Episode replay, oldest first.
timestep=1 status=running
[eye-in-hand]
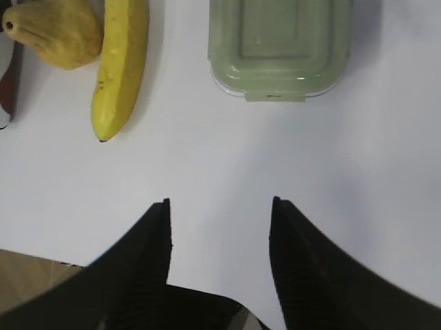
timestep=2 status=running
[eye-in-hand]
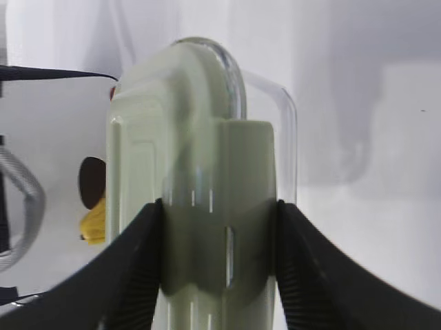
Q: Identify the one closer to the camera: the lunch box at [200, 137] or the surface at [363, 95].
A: lunch box at [200, 137]
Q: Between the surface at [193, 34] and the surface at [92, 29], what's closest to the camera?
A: surface at [193, 34]
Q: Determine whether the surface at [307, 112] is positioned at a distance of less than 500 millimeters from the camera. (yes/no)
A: yes
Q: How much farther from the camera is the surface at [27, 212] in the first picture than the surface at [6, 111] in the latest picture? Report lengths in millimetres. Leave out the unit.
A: 60
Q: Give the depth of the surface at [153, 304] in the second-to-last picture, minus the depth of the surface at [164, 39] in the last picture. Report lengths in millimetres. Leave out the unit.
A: -235
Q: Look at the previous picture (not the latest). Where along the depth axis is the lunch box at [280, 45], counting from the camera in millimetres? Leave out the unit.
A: 246
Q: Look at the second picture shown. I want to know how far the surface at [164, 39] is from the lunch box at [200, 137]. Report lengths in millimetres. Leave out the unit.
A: 260
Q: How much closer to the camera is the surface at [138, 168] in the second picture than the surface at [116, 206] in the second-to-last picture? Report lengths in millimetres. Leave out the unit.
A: 208
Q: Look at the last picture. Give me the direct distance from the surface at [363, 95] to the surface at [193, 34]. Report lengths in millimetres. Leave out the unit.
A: 165
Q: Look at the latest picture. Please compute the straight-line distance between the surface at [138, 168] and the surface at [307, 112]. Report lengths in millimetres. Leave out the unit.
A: 129
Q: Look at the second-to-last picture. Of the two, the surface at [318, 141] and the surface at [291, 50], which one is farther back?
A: surface at [318, 141]
